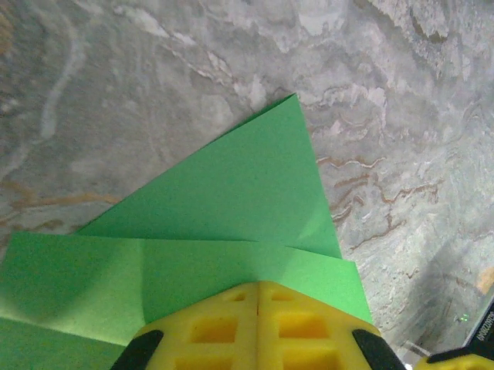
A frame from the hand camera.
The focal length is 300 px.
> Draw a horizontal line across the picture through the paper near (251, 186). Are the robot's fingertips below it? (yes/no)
yes
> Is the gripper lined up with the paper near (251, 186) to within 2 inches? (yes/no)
yes
